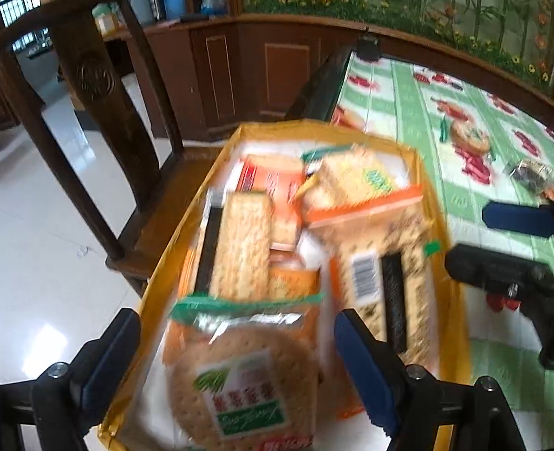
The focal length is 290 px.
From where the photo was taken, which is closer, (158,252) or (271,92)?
(158,252)

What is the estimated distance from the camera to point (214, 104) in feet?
4.717

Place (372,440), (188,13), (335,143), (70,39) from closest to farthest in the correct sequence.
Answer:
(372,440), (335,143), (70,39), (188,13)

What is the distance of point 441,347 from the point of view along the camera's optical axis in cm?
15.1

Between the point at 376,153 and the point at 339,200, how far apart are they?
114 millimetres

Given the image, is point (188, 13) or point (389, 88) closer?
point (389, 88)

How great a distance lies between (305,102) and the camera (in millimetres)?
415

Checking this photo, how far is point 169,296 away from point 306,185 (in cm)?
12.6

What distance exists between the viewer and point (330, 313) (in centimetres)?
18.4

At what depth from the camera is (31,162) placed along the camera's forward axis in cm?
159.8

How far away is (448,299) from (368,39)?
2.058 feet

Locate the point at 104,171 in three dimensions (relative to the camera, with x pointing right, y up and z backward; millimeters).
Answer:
(-1025, 342, -1480)

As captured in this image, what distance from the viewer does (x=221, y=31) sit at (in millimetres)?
1146

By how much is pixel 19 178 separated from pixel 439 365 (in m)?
2.465

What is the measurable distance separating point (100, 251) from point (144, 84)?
96.0 cm

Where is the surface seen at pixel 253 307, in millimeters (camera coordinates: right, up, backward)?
(-12, -42, -143)

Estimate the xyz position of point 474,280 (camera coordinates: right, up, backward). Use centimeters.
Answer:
(8.8, -2.2, -10.3)

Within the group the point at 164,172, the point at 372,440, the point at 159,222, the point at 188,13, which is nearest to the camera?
the point at 372,440

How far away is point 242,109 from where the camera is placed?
1536mm

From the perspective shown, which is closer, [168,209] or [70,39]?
[70,39]

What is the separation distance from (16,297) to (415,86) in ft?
5.561

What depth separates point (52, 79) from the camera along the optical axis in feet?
8.567

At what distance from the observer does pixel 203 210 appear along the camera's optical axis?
19.5 centimetres
